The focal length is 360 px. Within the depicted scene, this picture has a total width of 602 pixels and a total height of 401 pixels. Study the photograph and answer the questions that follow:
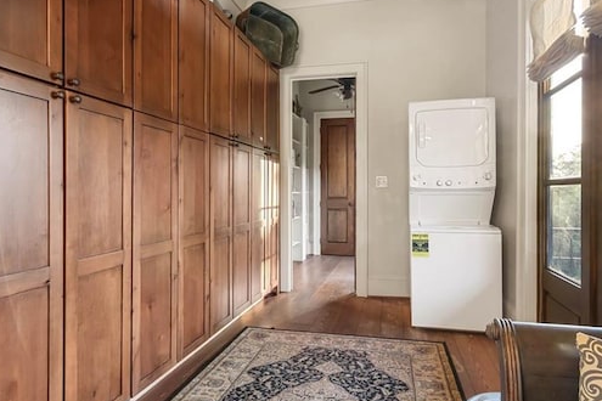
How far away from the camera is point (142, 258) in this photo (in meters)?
1.82

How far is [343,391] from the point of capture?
1.82 metres

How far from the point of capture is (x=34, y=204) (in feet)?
4.21

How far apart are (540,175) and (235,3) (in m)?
3.12

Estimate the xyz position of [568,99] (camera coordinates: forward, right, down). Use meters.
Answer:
(1.98, 1.52, -0.57)

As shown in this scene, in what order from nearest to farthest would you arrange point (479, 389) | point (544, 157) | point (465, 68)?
point (479, 389), point (544, 157), point (465, 68)

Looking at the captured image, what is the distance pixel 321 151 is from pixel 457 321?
4.17 metres

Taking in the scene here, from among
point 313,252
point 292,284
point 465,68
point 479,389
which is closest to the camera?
point 479,389

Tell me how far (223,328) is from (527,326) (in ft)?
7.35

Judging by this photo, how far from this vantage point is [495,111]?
288 cm

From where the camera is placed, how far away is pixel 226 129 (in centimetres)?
270

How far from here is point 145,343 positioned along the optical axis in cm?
184

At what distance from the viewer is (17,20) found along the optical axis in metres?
1.23

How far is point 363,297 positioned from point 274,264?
3.12 feet

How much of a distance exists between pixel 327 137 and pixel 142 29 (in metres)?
4.64

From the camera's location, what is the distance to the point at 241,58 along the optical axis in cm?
296

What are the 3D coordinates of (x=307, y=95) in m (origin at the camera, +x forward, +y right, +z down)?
(6.08, 0.12, -1.74)

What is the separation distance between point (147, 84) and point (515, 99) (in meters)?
2.42

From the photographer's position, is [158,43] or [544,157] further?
[544,157]

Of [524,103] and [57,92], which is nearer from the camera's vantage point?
[57,92]

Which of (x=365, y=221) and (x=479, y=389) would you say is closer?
(x=479, y=389)

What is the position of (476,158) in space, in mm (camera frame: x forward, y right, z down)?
(2769, 1375, -325)

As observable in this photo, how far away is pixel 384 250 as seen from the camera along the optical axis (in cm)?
359
